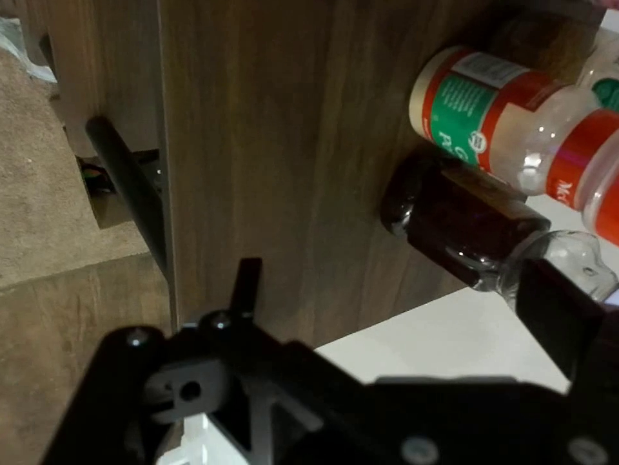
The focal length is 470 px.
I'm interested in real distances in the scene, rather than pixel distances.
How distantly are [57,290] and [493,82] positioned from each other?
5.277 ft

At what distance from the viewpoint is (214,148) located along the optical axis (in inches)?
8.24

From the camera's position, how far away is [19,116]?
1185mm

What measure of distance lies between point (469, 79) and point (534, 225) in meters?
0.08

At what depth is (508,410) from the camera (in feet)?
0.29

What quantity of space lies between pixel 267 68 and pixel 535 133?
118mm

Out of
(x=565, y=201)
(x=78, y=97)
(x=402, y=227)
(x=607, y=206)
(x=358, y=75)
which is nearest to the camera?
(x=607, y=206)

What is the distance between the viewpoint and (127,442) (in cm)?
8.0

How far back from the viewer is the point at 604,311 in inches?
4.98

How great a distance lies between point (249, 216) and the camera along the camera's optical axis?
24.2cm

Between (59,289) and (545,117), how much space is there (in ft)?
5.33

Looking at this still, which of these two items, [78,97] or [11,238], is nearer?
[78,97]

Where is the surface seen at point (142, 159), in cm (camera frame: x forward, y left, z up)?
(57.3, 20.2, 8.9)

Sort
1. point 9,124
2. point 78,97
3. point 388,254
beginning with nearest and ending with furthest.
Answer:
point 388,254, point 78,97, point 9,124

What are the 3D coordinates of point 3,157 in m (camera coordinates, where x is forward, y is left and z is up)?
(1.218, 0.791, 0.194)

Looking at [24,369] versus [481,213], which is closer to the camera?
[481,213]

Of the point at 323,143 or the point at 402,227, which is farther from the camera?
the point at 402,227

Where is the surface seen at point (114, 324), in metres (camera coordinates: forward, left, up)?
(1.740, 0.720, -0.340)

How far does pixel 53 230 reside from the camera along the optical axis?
140.2cm

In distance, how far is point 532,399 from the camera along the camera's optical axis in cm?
9.3

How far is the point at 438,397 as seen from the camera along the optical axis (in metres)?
0.09
